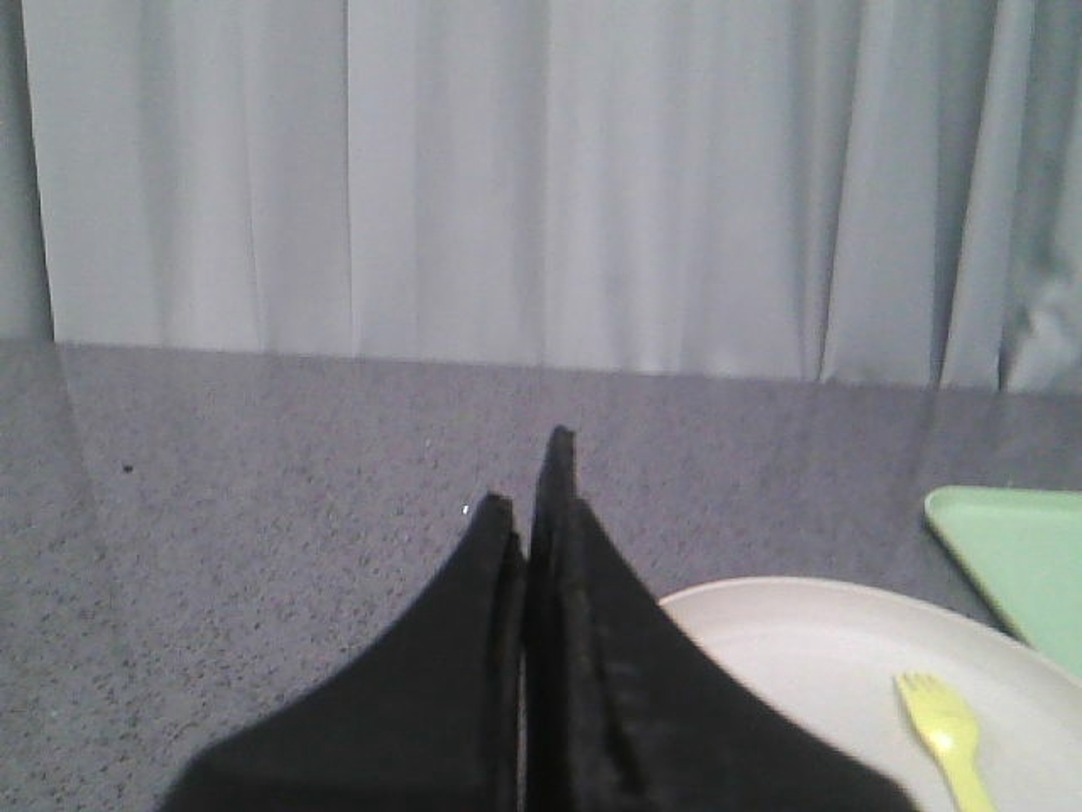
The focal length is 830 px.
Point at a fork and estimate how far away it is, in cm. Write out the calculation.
Position in the image: (947, 736)
Edge pixels: (930, 753), (978, 725)
Apparent size = sqrt((978 - 930)**2 + (753 - 725)**2) = 56 px
Real size ~ 2.5 cm
Depth = focal length * real size / apparent size = 830 * 2.5 / 56 = 37.1 cm
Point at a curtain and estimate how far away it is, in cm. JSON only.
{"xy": [509, 170], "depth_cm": 72.7}
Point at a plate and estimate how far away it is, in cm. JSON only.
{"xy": [812, 662], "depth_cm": 39.3}
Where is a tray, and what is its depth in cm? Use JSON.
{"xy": [1015, 567], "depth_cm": 48.5}
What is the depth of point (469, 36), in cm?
69.4
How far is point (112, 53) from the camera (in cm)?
71.0
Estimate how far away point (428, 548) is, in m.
0.483
